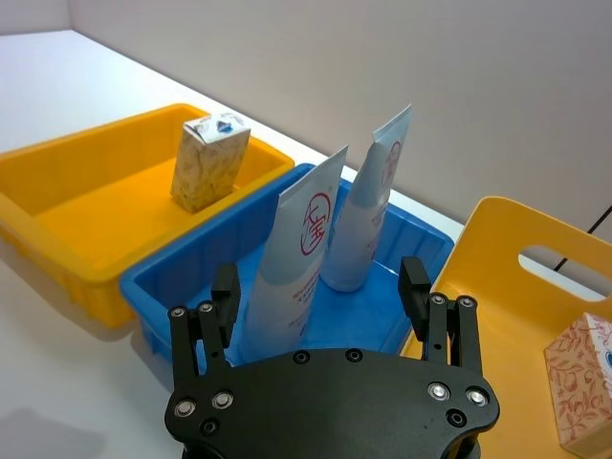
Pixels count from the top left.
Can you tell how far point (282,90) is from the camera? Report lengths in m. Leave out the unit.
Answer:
0.571
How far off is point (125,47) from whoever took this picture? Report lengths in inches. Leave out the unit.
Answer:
27.0
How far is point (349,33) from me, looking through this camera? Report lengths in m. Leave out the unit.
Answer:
0.483
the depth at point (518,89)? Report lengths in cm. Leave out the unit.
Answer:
41.9
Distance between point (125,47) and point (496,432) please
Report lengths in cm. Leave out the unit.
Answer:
79.6
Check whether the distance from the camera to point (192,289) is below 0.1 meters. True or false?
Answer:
False
